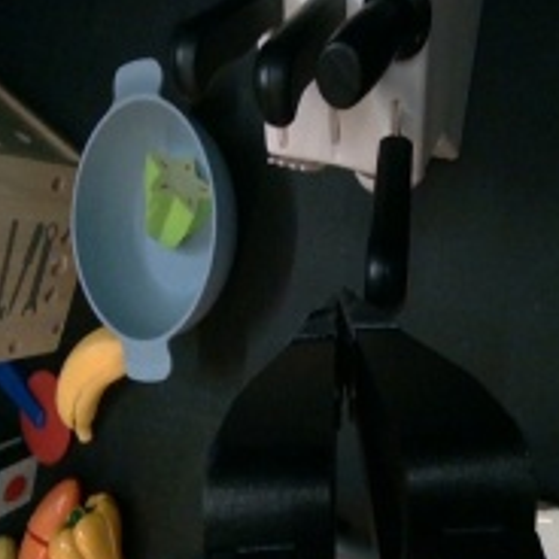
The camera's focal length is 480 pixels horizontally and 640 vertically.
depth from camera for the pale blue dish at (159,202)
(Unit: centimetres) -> 31.3 centimetres.
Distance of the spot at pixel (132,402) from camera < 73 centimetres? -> Yep.
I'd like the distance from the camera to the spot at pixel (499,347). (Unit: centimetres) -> 26.3 centimetres.
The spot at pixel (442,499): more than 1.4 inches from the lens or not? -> Yep.
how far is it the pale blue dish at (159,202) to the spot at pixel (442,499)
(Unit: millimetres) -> 270 millimetres.
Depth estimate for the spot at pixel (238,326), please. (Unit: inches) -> 13.5 inches.
